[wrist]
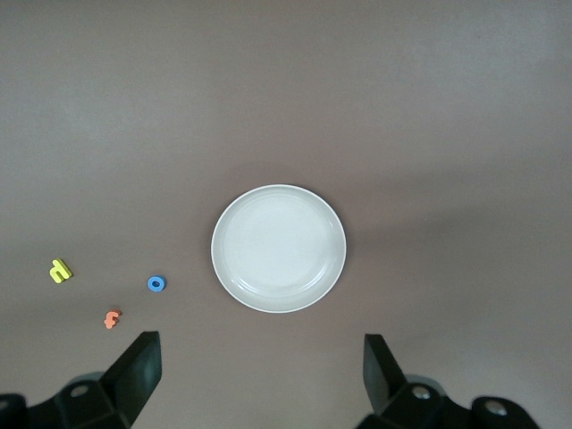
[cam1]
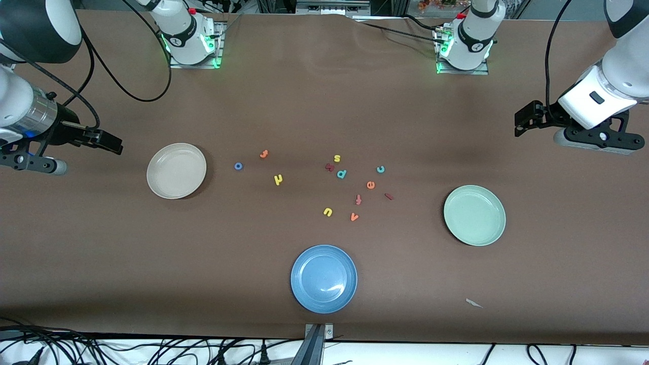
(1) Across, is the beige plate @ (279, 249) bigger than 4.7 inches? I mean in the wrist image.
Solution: yes
